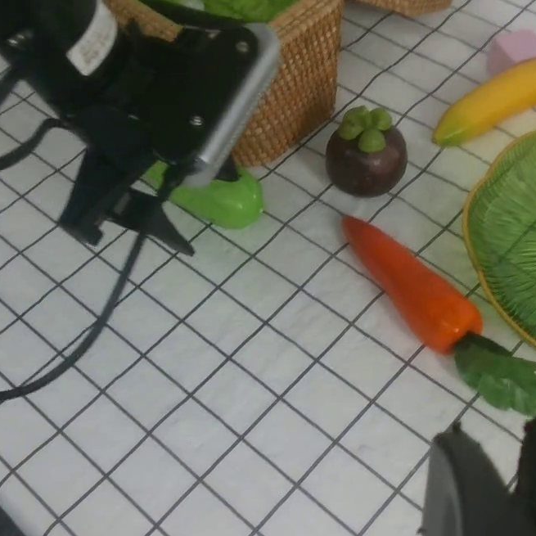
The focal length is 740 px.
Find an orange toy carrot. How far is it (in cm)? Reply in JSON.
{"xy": [441, 316], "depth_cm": 49.5}
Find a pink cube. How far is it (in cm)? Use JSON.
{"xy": [517, 46], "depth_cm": 64.4}
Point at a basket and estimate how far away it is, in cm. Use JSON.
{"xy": [295, 107], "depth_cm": 60.8}
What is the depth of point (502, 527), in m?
0.086
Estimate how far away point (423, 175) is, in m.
0.611
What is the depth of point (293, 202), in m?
0.608
